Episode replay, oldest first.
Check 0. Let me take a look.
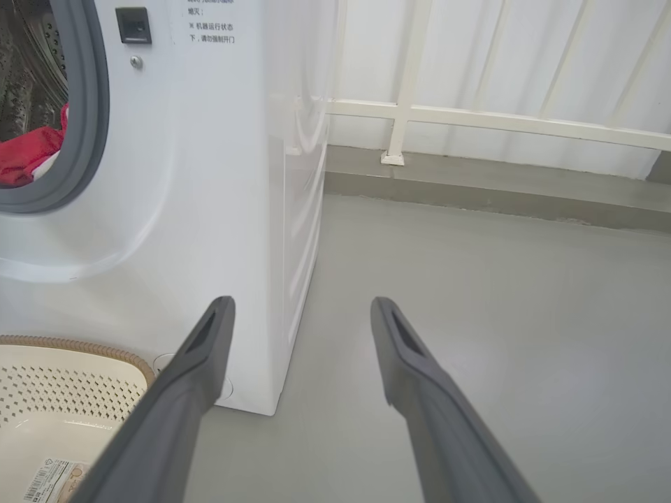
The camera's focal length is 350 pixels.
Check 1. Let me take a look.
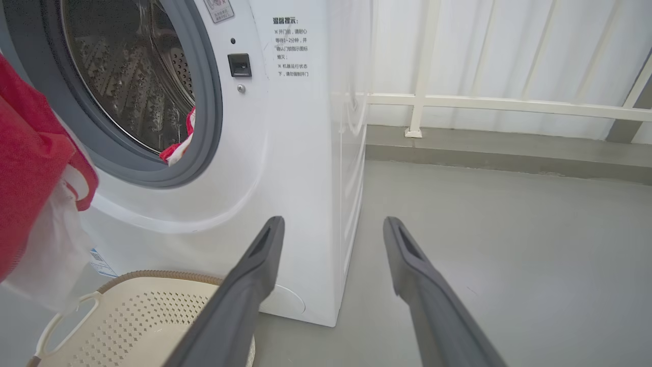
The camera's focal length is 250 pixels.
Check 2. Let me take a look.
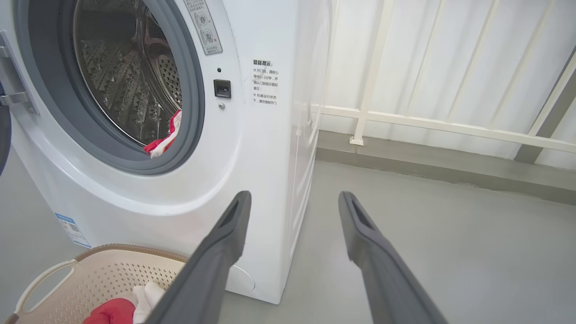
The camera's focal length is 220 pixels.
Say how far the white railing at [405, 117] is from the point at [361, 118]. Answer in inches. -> ~8.2 in.
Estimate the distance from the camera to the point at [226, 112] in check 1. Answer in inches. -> ~11.2 in.
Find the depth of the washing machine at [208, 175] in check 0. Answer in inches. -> ~10.1 in.
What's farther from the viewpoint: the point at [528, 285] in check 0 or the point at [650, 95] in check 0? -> The point at [650, 95] in check 0.
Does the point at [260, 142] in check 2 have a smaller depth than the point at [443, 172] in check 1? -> Yes.
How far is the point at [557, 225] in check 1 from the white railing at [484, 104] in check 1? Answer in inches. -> ~21.8 in.
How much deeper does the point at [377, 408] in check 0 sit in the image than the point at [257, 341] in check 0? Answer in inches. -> ~6.1 in.
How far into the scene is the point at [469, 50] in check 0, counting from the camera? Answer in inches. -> ~43.1 in.
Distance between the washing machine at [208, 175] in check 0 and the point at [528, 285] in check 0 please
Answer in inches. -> ~30.7 in.
